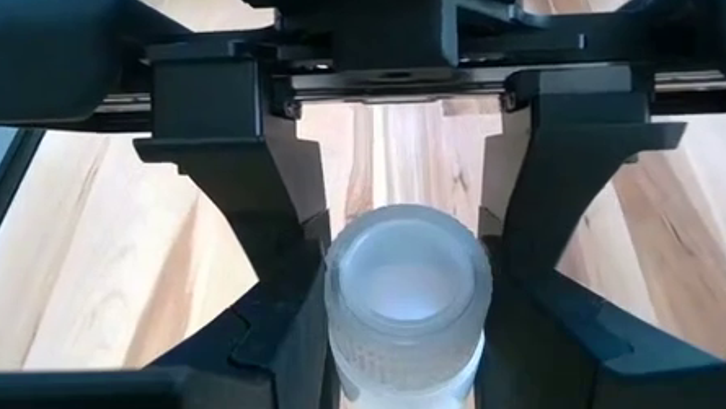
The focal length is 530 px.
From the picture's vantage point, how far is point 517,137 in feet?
0.339

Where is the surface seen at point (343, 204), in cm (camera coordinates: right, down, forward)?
(-1.1, 0.0, 29.9)

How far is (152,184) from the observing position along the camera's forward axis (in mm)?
320

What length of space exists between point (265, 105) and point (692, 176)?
0.274m

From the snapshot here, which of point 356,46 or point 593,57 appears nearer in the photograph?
point 356,46

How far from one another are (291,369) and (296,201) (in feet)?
0.131

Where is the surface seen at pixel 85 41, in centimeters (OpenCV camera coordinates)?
(-4.9, -2.9, 9.1)

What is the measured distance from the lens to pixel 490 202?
118 mm

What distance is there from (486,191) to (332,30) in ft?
0.178

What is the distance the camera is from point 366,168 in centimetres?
31.1

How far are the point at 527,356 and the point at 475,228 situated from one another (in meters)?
0.206

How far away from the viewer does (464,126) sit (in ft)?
1.054

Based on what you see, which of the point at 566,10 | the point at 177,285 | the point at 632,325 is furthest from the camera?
the point at 566,10

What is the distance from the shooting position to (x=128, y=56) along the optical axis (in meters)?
0.096

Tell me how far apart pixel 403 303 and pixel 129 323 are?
22.5 cm

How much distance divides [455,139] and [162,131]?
0.241 meters

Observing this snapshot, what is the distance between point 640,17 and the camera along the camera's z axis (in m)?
0.104

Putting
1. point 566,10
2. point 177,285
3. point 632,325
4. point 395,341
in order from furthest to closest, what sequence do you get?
point 566,10 > point 177,285 > point 395,341 > point 632,325

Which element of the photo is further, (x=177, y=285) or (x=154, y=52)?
(x=177, y=285)

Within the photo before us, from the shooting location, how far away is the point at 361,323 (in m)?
0.093

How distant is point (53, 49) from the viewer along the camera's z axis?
0.300 ft

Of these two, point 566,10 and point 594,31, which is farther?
point 566,10

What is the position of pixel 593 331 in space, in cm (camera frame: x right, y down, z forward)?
(2.9, 1.6, 6.9)
